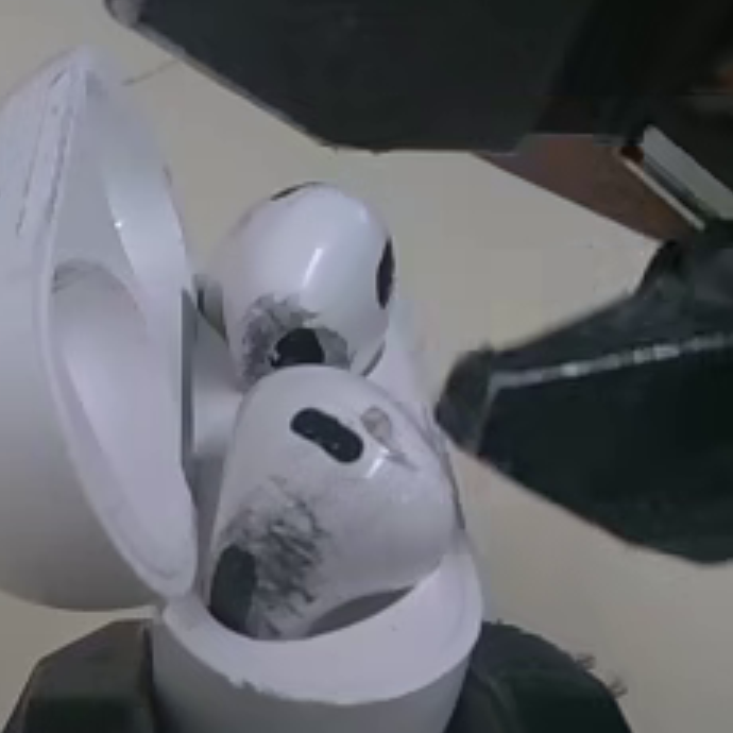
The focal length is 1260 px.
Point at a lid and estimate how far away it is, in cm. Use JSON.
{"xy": [39, 403], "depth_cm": 6.5}
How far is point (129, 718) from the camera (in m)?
0.07
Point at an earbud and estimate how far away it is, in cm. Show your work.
Position in the image: (336, 514)
Edge pixels: (316, 630), (366, 380)
Span in the image = √((366 − 316)² + (630 − 380)²) = 255 px
Real span ≈ 1.5 cm
Distance = focal length × real span / span in the image = 1260 × 1.5 / 255 = 7.4 cm
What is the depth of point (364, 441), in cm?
7.2
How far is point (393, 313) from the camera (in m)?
0.09
